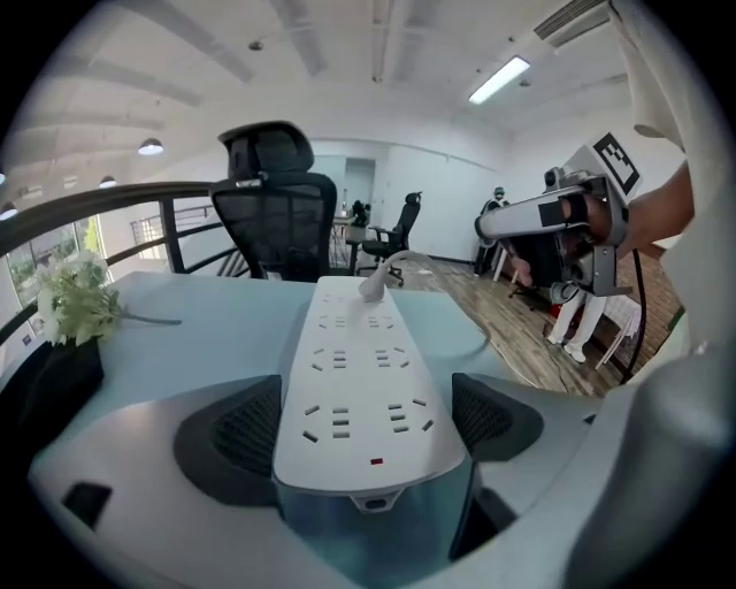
- pixel (472, 207) depth (from camera) (metres): 3.1
- pixel (281, 193)/pixel (329, 377) closer to camera: pixel (329, 377)
- lens-to-black office chair at (276, 203) distance (metres): 0.5
